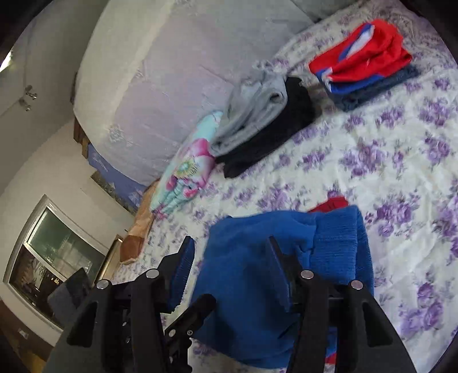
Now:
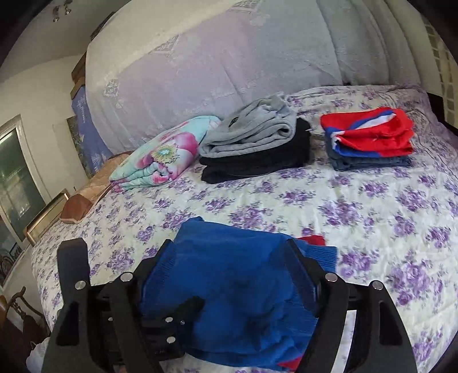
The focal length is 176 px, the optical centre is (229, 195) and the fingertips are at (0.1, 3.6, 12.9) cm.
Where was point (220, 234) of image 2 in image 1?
[235, 228]
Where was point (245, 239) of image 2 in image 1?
[256, 225]
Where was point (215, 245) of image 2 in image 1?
[231, 240]
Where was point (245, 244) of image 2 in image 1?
[257, 231]
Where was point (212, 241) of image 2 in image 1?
[228, 237]
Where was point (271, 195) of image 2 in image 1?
[290, 167]
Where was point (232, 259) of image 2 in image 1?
[247, 250]
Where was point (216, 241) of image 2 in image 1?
[231, 236]
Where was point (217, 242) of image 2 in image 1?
[232, 237]
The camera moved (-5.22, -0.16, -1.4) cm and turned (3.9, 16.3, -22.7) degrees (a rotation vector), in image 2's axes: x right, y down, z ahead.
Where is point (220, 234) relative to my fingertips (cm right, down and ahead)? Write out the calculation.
Same point in image 1: (235, 228)
Lens distortion: small
With the camera's turn undone = (235, 228) rotated by (-3.9, -16.3, 22.7) degrees = (168, 232)
Disparity in x = 168 - 220 = -52 px
Pixels from centre = 168 - 229 = -61 px
Depth = (focal length × move right - pixels from centre × move ahead) / disparity = (176 × (-5.22) - (-61) × (-1.4)) / (-52) = (-918.72 - 85.4) / (-52) = -1004.12 / (-52) = 19.3 cm
Right of the camera ≈ -1.1 cm
Down from the camera ≈ 4.4 cm
Offset = (right, down, depth) - fingertips = (-1.1, 4.4, 19.3) - (0.1, 3.6, 12.9) = (-1.2, 0.8, 6.4) cm
Is that point where the fingertips would close? no
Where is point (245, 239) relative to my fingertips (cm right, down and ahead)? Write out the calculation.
Same point in image 1: (256, 225)
Lens distortion: small
With the camera's turn undone = (256, 225) rotated by (-3.9, -16.3, 22.7) degrees = (190, 236)
Disparity in x = 190 - 245 = -55 px
Pixels from centre = 190 - 229 = -39 px
Depth = (focal length × move right - pixels from centre × move ahead) / disparity = (176 × (-5.22) - (-39) × (-1.4)) / (-55) = (-918.72 - 54.6) / (-55) = -973.32 / (-55) = 17.7 cm
Right of the camera = (x - centre x) × depth / focal length = (245 - 229) × 17.7 / 176 = 1.6 cm
Down from the camera = (y - centre y) × depth / focal length = (239 - 195) × 17.7 / 176 = 4.4 cm
Offset = (right, down, depth) - fingertips = (1.6, 4.4, 17.7) - (0.1, 3.6, 12.9) = (1.5, 0.8, 4.8) cm
Is that point where the fingertips would close? no
